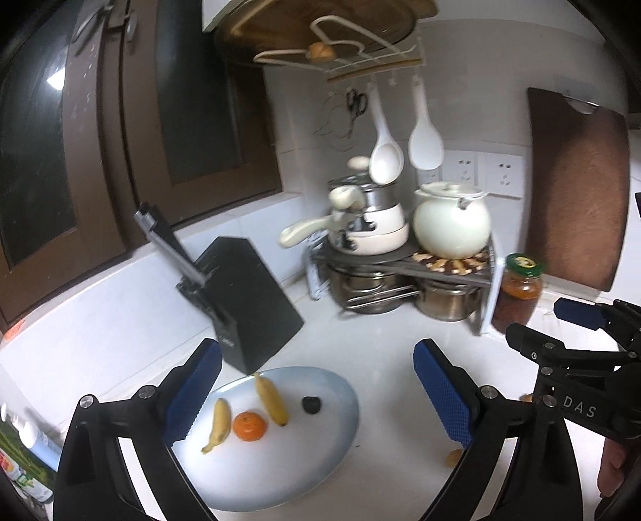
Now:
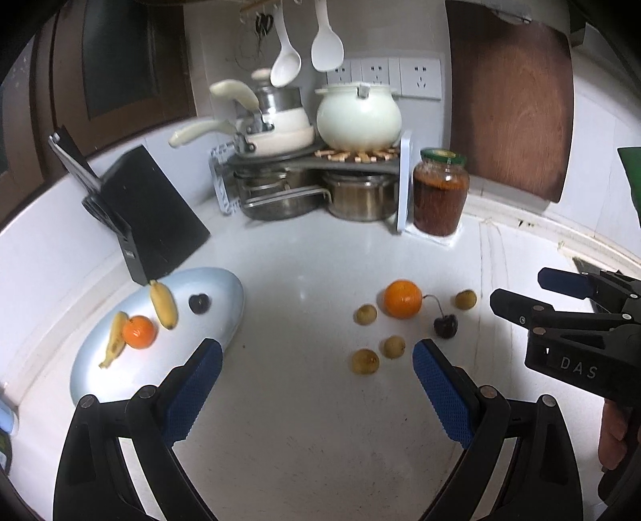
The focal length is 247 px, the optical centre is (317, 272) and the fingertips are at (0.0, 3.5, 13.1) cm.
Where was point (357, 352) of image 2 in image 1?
[453, 453]
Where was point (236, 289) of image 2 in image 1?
[350, 396]
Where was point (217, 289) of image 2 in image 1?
[329, 392]
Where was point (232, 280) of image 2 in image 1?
[345, 386]
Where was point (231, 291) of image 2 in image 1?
[344, 397]
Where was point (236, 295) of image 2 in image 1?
[350, 401]
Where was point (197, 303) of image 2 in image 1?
[311, 405]
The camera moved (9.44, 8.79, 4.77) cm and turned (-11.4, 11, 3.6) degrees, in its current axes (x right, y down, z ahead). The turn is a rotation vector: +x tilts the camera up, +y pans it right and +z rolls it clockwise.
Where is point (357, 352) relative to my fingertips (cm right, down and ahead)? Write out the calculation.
Same point in image 1: (453, 453)
Lens distortion: too large to triangulate
Depth by eye ~ 22.9 cm
Right of the camera ~ 3.9 cm
Down from the camera ~ 7.8 cm
Offset = (right, down, depth) - fingertips = (3.9, 7.8, 22.9) - (0.0, 3.5, 13.1) = (3.9, 4.3, 9.8) cm
If I closed now, would that point be between the fingertips? no
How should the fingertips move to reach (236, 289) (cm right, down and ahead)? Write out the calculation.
Same point in image 1: (350, 396)
Lens distortion: too large to triangulate
Depth by eye ~ 31.2 cm
Right of the camera ~ -10.7 cm
Down from the camera ~ 2.3 cm
Offset = (right, down, depth) - fingertips = (-10.7, 2.3, 31.2) - (0.0, 3.5, 13.1) = (-10.7, -1.2, 18.1) cm
If I closed now, would that point be between the fingertips? no
